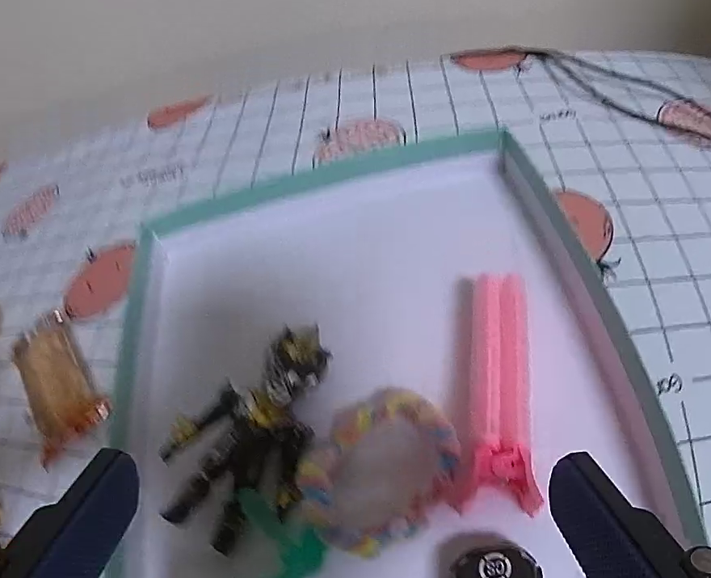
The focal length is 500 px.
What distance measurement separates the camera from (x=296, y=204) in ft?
0.989

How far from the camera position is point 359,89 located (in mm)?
393

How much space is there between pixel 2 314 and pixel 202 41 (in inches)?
12.73

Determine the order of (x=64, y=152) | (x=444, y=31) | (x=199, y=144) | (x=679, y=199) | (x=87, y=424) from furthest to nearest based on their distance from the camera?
(x=64, y=152) → (x=444, y=31) → (x=199, y=144) → (x=679, y=199) → (x=87, y=424)

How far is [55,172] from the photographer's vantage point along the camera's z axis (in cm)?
44.3

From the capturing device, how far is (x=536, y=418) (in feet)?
0.662

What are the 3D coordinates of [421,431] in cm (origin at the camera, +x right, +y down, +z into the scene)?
(2.6, 5.6, 19.1)

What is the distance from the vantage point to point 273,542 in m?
0.190

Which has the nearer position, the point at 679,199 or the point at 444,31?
the point at 679,199

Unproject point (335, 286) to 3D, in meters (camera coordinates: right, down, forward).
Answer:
(-0.011, -0.001, 0.268)

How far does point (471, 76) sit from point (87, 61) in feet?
1.337

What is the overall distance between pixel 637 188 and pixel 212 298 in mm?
268

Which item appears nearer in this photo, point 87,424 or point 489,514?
point 489,514

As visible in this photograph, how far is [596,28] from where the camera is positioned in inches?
15.81

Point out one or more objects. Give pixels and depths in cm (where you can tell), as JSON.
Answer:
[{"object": "teal-rimmed white tray", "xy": [574, 239], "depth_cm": 22.2}, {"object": "pastel braided ring", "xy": [380, 470]}, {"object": "pink clip", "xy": [497, 385], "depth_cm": 19.2}]

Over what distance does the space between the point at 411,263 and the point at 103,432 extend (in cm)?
19.5

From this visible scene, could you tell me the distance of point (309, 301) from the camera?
265mm

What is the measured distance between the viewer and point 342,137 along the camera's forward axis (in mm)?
356
